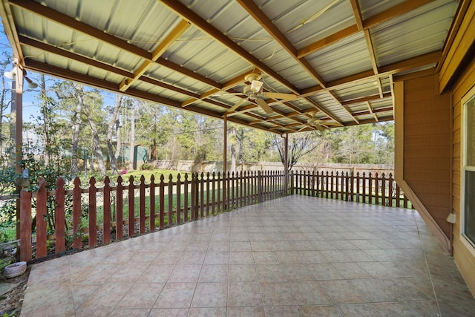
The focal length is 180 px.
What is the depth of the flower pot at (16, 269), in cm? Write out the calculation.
Endpoints: (3, 273), (27, 266)
Real span ~ 26.9 cm
Apparent span = sqrt((27 - 3)**2 + (273 - 266)**2) = 25 px
Distance from the camera = focal length * real span / apparent span = 180 * 26.9 / 25 = 193.7 cm
